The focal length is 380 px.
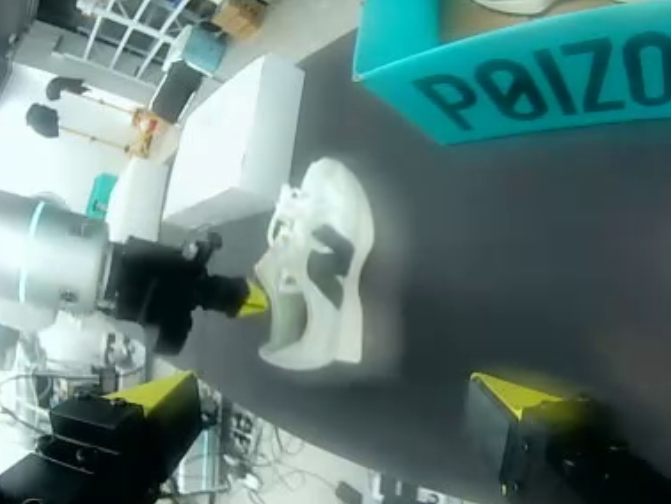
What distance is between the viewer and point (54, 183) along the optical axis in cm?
338.6

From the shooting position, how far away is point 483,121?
35.7cm

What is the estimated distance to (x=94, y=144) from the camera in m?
3.739

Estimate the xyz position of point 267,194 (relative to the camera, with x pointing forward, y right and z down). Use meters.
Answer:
(0.620, -0.115, -0.097)

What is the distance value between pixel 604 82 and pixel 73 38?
5507 mm

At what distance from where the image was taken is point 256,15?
2.816m

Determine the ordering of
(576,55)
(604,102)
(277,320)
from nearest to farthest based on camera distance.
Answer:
(576,55)
(604,102)
(277,320)

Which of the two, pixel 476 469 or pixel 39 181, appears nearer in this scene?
pixel 476 469

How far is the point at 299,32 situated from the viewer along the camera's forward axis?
7.578ft

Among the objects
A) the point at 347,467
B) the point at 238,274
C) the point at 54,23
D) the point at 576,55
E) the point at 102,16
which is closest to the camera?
the point at 576,55

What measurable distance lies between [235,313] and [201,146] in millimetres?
483

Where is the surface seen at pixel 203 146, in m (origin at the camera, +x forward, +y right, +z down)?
(0.739, -0.281, -0.222)

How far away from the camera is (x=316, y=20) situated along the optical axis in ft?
7.185

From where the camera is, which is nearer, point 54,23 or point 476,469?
point 476,469

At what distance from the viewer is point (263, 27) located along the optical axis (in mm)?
2787

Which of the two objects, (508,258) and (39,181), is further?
(39,181)

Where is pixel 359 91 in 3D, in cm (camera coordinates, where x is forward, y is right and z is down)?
(57.0, 3.9, -26.1)

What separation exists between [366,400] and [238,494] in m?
1.946

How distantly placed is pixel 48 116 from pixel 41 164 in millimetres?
584

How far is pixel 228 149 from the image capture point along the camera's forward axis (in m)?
0.639

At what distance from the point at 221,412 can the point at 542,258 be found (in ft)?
6.894

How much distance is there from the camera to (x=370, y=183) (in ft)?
1.687

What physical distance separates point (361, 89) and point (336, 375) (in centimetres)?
43.8
